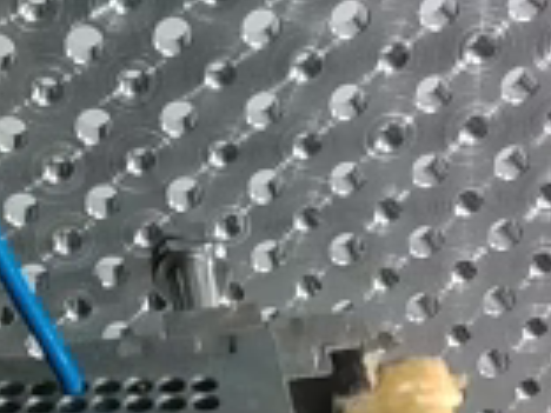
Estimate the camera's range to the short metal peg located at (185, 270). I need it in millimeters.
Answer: 263 mm
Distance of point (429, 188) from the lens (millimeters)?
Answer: 269 mm
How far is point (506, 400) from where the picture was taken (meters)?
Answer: 0.303 m
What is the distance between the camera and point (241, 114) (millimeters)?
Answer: 252 mm
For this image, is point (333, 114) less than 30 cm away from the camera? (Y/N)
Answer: Y
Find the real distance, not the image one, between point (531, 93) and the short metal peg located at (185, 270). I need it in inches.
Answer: 3.6 in
